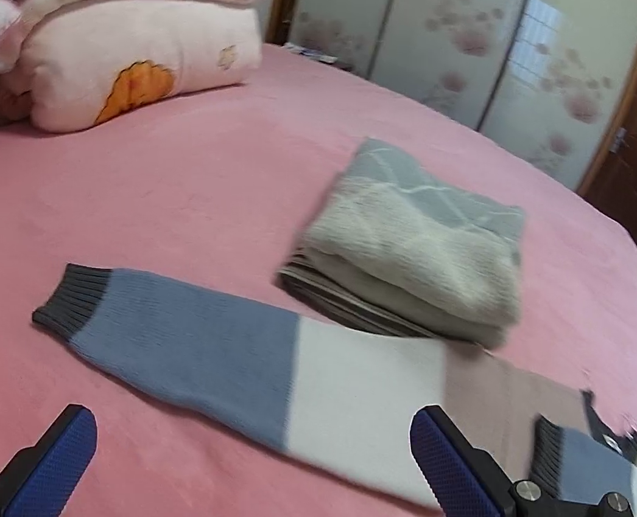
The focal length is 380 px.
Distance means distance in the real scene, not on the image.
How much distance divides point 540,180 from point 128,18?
52.31 inches

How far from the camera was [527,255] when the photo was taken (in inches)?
24.83

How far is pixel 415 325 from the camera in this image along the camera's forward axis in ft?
1.20

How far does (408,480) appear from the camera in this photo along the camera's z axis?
244 millimetres

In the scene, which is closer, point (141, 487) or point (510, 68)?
point (141, 487)

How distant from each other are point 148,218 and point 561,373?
0.55 metres

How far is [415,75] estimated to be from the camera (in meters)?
1.96

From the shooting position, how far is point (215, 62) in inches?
28.18

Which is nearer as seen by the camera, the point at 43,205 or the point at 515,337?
the point at 43,205

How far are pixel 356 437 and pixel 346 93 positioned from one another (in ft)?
3.79

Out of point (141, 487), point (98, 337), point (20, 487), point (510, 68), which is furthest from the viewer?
point (510, 68)

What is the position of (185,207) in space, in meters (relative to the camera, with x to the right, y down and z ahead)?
(-0.157, -0.063, 0.426)

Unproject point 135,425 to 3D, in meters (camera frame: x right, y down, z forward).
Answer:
(-0.124, 0.115, 0.218)

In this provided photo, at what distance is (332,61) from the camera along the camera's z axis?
1851mm

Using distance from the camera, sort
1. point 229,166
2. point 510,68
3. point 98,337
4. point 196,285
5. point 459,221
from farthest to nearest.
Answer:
point 510,68, point 229,166, point 459,221, point 196,285, point 98,337

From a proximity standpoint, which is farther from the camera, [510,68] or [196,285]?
[510,68]

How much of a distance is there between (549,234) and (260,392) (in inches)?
31.67

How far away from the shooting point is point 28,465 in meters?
0.06

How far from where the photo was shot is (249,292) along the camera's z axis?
1.152ft

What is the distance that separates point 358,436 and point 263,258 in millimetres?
210

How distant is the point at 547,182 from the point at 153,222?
1377 mm

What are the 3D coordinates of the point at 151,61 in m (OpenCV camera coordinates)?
(-0.277, -0.368, 0.561)

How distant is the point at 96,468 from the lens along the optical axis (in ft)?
0.61
